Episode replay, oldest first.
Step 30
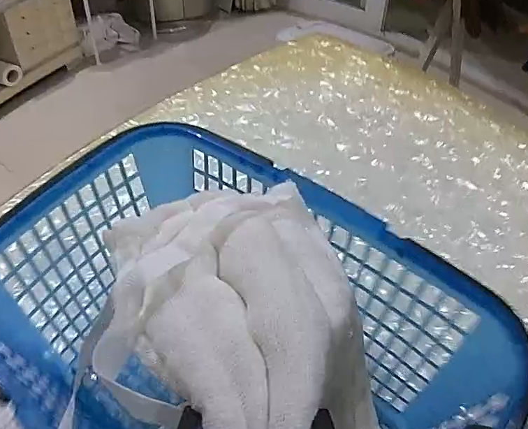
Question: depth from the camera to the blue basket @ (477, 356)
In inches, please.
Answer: The blue basket @ (477, 356) lies at roughly 7.3 inches from the camera.

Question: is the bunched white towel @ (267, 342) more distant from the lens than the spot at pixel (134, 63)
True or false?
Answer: False.

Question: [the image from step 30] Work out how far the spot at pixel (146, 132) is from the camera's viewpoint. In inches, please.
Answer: Seen from the camera, the spot at pixel (146, 132) lies at a depth of 10.2 inches.

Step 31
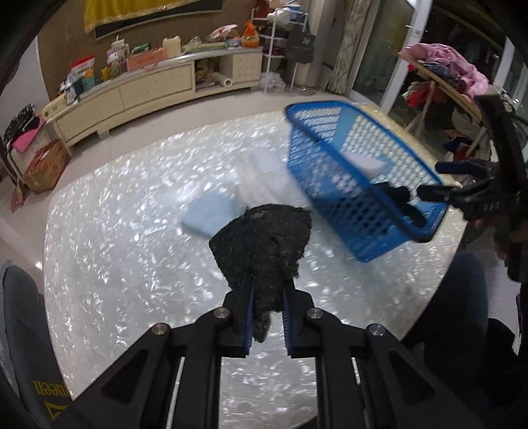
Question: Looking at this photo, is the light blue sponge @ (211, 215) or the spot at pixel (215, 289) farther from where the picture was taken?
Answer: When the light blue sponge @ (211, 215) and the spot at pixel (215, 289) are compared by camera distance, the farther is the light blue sponge @ (211, 215).

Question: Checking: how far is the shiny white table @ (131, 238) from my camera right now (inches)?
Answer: The camera is separated from the shiny white table @ (131, 238) by 10.5 inches.

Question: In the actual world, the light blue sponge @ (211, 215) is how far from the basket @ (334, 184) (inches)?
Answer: Between the light blue sponge @ (211, 215) and the basket @ (334, 184), the distance is 7.2 inches.

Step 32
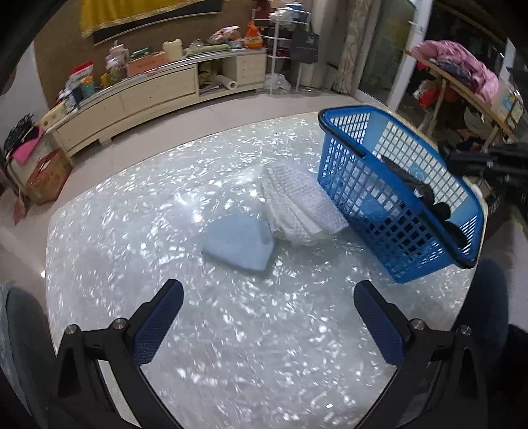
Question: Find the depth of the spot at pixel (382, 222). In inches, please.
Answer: The camera sees the spot at pixel (382, 222) at a depth of 8.6 inches.

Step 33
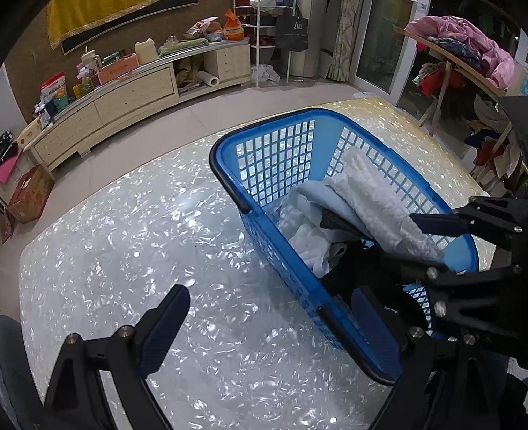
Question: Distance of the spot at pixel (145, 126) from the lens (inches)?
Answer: From where the picture was taken, the spot at pixel (145, 126) is about 47.2 inches away.

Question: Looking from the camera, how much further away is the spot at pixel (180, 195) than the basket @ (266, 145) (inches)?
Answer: The additional distance from the camera to the spot at pixel (180, 195), beyond the basket @ (266, 145), is 4.0 inches.

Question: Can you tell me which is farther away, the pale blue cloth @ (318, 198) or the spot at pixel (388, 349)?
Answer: Of the pair the pale blue cloth @ (318, 198) and the spot at pixel (388, 349), the one farther out is the pale blue cloth @ (318, 198).

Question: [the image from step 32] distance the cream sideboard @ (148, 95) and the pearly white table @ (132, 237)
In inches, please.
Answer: The cream sideboard @ (148, 95) and the pearly white table @ (132, 237) sit about 50.9 inches from each other.

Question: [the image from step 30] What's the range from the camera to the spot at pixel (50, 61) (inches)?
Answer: The camera depth at the spot at pixel (50, 61) is 56.8 inches.

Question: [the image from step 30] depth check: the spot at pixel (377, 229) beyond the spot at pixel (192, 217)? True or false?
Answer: True.

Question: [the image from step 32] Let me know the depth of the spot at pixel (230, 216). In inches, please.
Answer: Relative to the camera, the spot at pixel (230, 216) sits at a depth of 11.3 inches.

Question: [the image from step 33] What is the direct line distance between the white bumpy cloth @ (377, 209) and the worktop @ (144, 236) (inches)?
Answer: The segment joining the white bumpy cloth @ (377, 209) and the worktop @ (144, 236) has a length of 12.1 inches.

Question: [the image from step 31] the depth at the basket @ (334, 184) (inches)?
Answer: Seen from the camera, the basket @ (334, 184) lies at a depth of 10.0 inches.

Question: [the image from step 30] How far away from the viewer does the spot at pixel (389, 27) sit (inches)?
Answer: The distance between the camera and the spot at pixel (389, 27) comes out to 72.2 inches.

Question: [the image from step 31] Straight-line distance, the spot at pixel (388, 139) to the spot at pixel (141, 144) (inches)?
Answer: The estimated distance from the spot at pixel (141, 144) to the spot at pixel (388, 139) is 50.1 inches.

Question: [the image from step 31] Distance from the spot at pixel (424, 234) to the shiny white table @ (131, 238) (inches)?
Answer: Between the shiny white table @ (131, 238) and the spot at pixel (424, 234), the distance is 15.4 inches.

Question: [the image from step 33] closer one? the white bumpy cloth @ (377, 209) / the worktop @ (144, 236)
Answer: For the white bumpy cloth @ (377, 209) versus the worktop @ (144, 236), closer to the camera is the white bumpy cloth.

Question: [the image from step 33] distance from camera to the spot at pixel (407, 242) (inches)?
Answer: The spot at pixel (407, 242) sits 5.0 inches from the camera.

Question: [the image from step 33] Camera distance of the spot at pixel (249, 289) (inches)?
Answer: The camera sees the spot at pixel (249, 289) at a depth of 9.9 inches.

